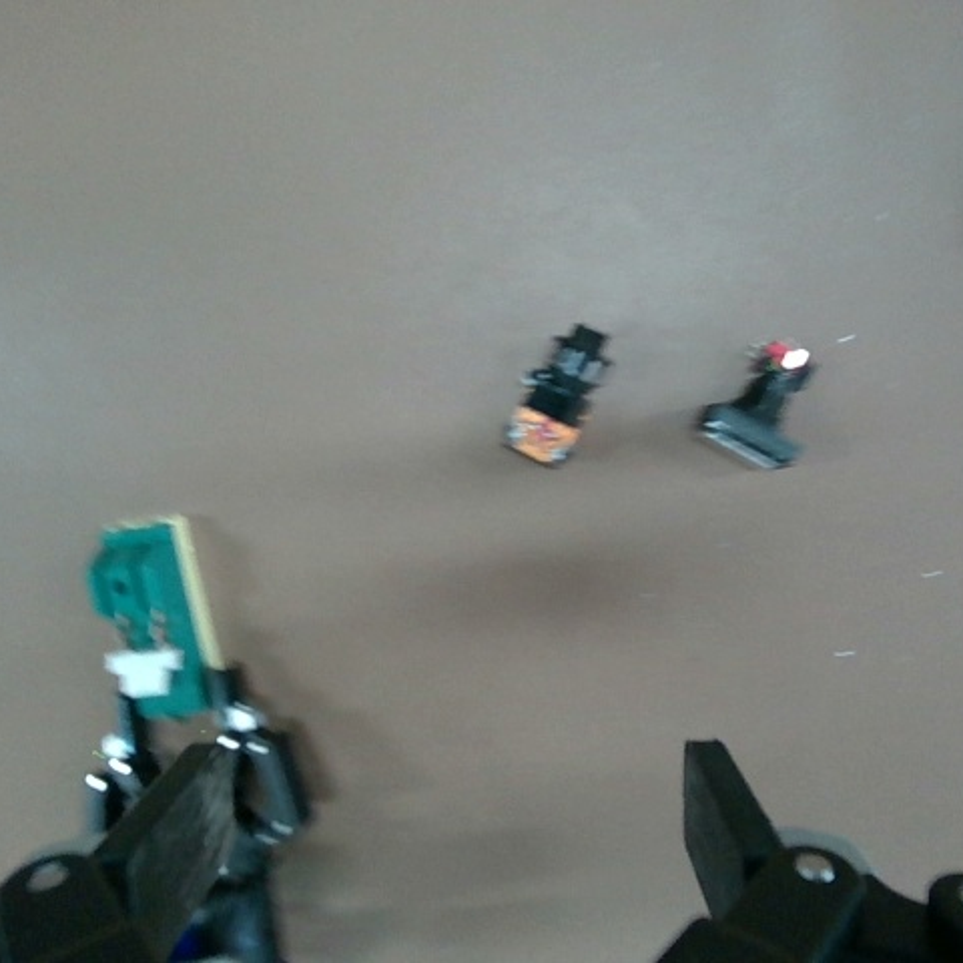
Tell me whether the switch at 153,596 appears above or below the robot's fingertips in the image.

above

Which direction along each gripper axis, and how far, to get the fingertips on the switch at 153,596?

left: 7.4 inches, down: 1.4 inches and forward: 10.9 inches

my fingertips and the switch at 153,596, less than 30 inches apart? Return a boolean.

true

